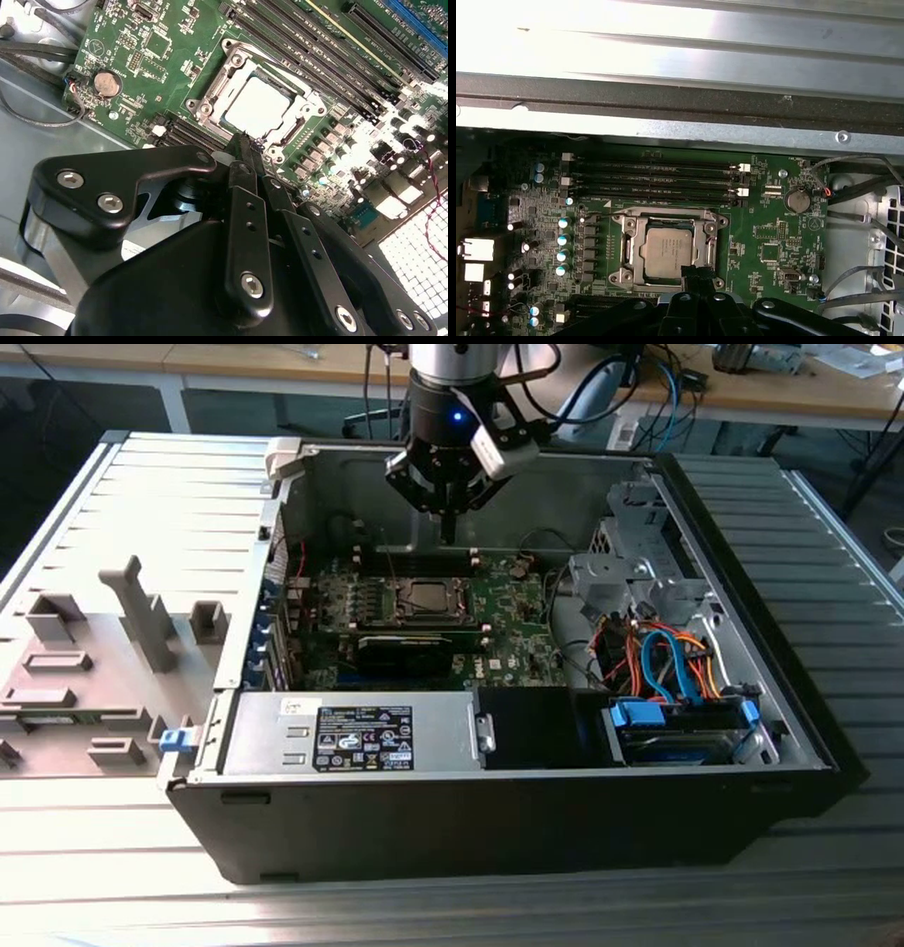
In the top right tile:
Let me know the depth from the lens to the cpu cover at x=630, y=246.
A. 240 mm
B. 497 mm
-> A
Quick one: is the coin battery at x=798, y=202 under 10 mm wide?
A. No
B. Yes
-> A
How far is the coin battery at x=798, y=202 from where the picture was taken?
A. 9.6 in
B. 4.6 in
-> A
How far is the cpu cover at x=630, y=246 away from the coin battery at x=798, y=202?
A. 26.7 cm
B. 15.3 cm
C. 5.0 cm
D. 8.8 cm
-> B
